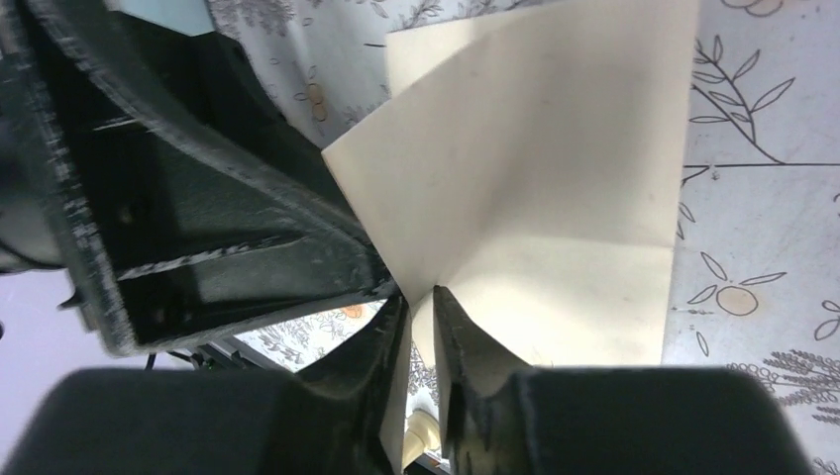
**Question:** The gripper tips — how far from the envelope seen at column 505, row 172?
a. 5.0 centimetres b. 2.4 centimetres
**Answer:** a

